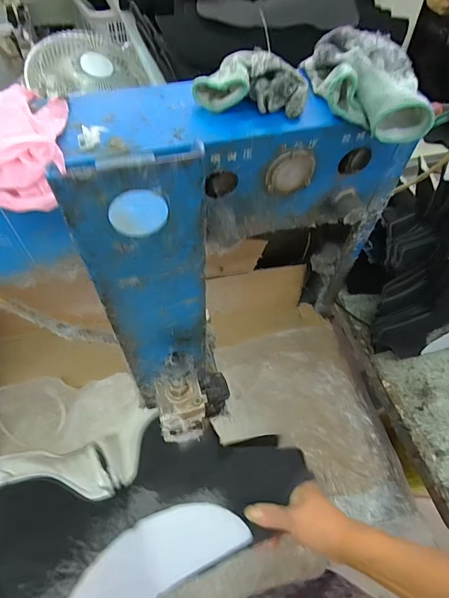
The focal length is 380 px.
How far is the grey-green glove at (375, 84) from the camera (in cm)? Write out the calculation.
Endpoints: (317, 42), (430, 129)
Physical span ≈ 15.3 cm
Span in pixels = √((430 - 317)² + (129 - 42)²) = 143 px
Distance from the camera = focal length · physical span / span in pixels = 380 · 15.3 / 143 = 40.7 cm
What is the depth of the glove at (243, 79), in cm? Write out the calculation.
Endpoints: (193, 81), (308, 89)
Physical span ≈ 11.7 cm
Span in pixels = √((308 - 193)² + (89 - 81)²) = 115 px
Distance from the camera = focal length · physical span / span in pixels = 380 · 11.7 / 115 = 38.7 cm
